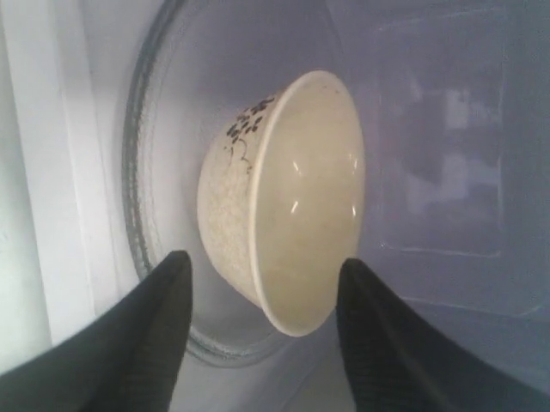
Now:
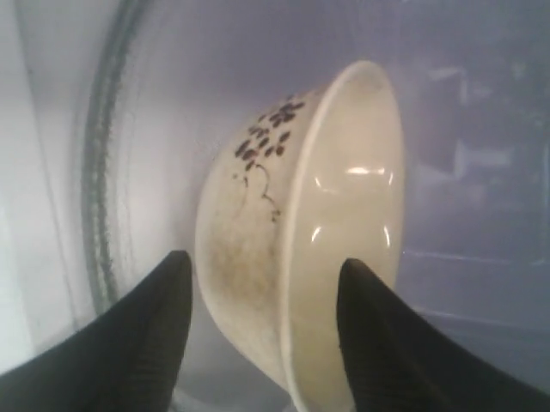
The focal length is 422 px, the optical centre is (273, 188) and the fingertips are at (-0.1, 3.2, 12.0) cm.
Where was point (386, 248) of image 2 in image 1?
[351, 220]
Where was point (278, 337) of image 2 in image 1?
[248, 252]
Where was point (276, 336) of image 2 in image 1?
[247, 251]
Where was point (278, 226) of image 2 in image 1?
[250, 176]
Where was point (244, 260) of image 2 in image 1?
[228, 202]
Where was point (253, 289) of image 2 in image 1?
[234, 221]
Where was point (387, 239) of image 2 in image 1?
[353, 212]
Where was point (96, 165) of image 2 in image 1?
[132, 134]
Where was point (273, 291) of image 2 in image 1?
[246, 221]
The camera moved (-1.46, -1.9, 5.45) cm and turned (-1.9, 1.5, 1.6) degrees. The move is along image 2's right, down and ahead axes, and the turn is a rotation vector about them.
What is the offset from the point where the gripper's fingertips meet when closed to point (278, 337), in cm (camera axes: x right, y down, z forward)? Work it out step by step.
Match in image 1: (248, 252)
Lens distortion: small
Without the rotation = (248, 252) rotated by (1.9, -1.5, -1.6) degrees = (239, 239)
Disparity in y = 239 − 337 = -98 px
Pixels from centre = 239 − 188 = 51 px
Depth = (focal length × move down − pixels from centre × move ahead) ÷ disparity = (422 × (-1.9) − 51 × 5.45) ÷ (-98) = (-801.8 − 277.95) ÷ (-98) = -1079.75 ÷ (-98) = 11.0 cm
Right of the camera = (x − centre x) × depth ÷ focal length = (278 − 273) × 11.0 ÷ 422 = 0.1 cm
Down from the camera = (y − centre y) × depth ÷ focal length = (337 − 188) × 11.0 ÷ 422 = 3.9 cm
Offset = (right, down, depth) − fingertips = (0.1, 3.9, 11.0) − (-0.1, 3.2, 12.0) = (0.2, 0.7, -1.0) cm
Between the fingers? yes
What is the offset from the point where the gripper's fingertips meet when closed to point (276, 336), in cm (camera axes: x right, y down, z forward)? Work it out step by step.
Match in image 1: (247, 251)
Lens distortion: small
Without the rotation = (247, 251) rotated by (1.9, -1.5, -1.6) degrees = (238, 238)
Disparity in y = 238 − 336 = -98 px
Pixels from centre = 238 − 188 = 50 px
Depth = (focal length × move down − pixels from centre × move ahead) ÷ disparity = (422 × (-1.9) − 50 × 5.45) ÷ (-98) = (-801.8 − 272.5) ÷ (-98) = -1074.3 ÷ (-98) = 11.0 cm
Right of the camera = (x − centre x) × depth ÷ focal length = (276 − 273) × 11.0 ÷ 422 = 0.1 cm
Down from the camera = (y − centre y) × depth ÷ focal length = (336 − 188) × 11.0 ÷ 422 = 3.9 cm
Offset = (right, down, depth) − fingertips = (0.1, 3.9, 11.0) − (-0.1, 3.2, 12.0) = (0.2, 0.7, -1.0) cm
Between the fingers? yes
